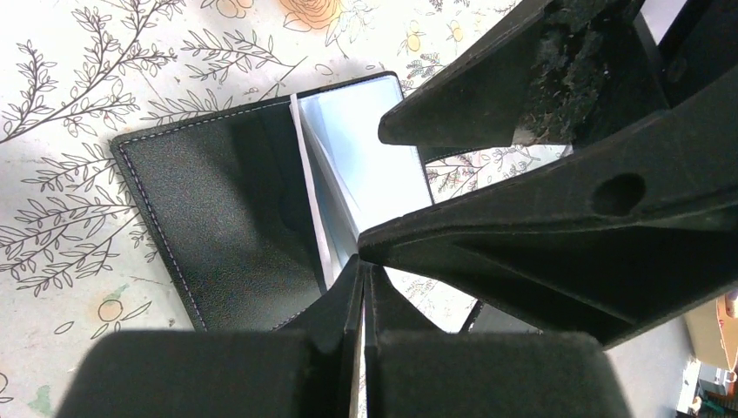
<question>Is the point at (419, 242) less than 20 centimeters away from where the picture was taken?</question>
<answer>yep</answer>
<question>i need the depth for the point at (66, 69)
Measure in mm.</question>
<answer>137 millimeters from the camera.</answer>
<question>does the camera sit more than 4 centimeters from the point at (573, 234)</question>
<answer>yep</answer>
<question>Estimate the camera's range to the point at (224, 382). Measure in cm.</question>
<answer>Roughly 3 centimeters from the viewpoint.</answer>
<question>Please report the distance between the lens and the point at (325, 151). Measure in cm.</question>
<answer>The camera is 20 centimeters from the point at (325, 151).</answer>
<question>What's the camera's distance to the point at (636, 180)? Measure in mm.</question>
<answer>Around 66 millimeters.</answer>
